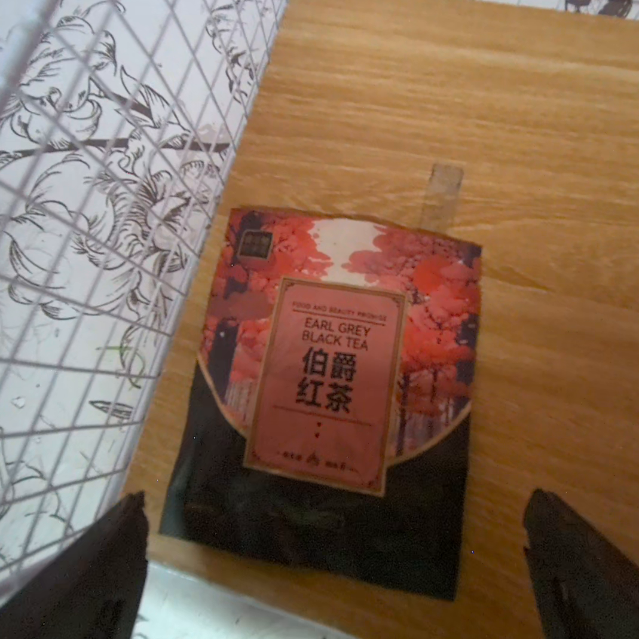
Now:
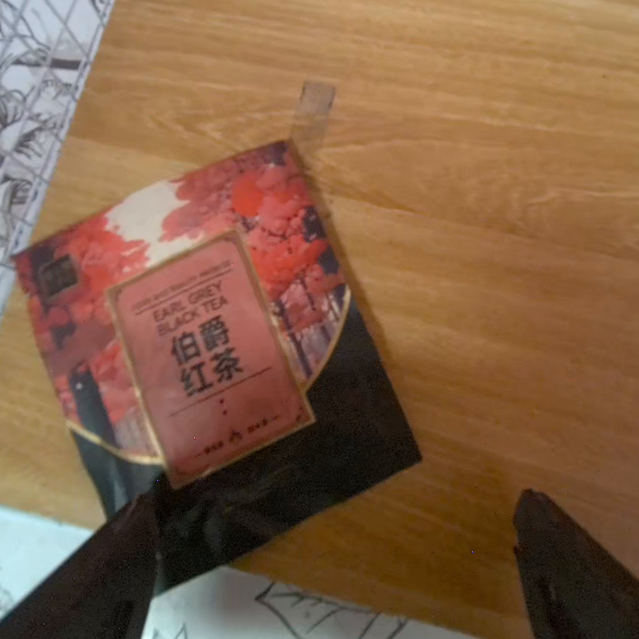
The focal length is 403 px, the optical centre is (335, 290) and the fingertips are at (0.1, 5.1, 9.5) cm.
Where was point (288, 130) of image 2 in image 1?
[419, 209]
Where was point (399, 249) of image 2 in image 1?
[534, 326]
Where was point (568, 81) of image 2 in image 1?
out of view
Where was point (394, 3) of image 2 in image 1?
[516, 90]
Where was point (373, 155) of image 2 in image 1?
[502, 234]
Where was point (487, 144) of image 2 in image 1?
[618, 223]
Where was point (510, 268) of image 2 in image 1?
out of view
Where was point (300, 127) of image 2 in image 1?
[431, 206]
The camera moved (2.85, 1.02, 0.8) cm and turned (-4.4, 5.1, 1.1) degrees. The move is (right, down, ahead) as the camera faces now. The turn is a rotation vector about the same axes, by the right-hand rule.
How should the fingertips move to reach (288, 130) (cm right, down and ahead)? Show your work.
In image 1: (419, 209)
Lens distortion: small
With the camera's turn undone = (419, 209) rotated by (4.4, -5.1, -1.1) degrees = (381, 176)
Shift in x = 381 - 288 = 93 px
Pixels from centre = 381 - 335 = 46 px
Depth = (focal length * move right - pixels from centre * move ahead) / shift = (403 * 2.85 - 46 * 0.8) / 93 = (1148.55 - 36.8) / 93 = 1111.75 / 93 = 12.0 cm
Right of the camera ≈ -1.4 cm
Down from the camera ≈ -4.4 cm
Offset = (right, down, depth) - fingertips = (-1.4, -4.4, 12.0) - (0.1, 5.1, 9.5) = (-1.5, -9.5, 2.5) cm
If I closed now, would that point be between the fingertips? no
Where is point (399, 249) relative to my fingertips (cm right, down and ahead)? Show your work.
In image 1: (534, 326)
Lens distortion: small
With the camera's turn undone = (534, 326) rotated by (4.4, -5.1, -1.1) degrees = (491, 291)
Shift in x = 491 - 399 = 92 px
Pixels from centre = 491 - 335 = 156 px
Depth = (focal length * move right - pixels from centre * move ahead) / shift = (403 * 2.85 - 156 * 0.8) / 92 = (1148.55 - 124.8) / 92 = 1023.75 / 92 = 11.1 cm
Right of the camera = (x - centre x) * depth / focal length = (399 - 335) * 11.1 / 403 = 1.8 cm
Down from the camera = (y - centre y) * depth / focal length = (249 - 290) * 11.1 / 403 = -1.1 cm
Offset = (right, down, depth) - fingertips = (1.8, -1.1, 11.1) - (0.1, 5.1, 9.5) = (1.7, -6.2, 1.6) cm
If I closed now, would that point be between the fingertips? no
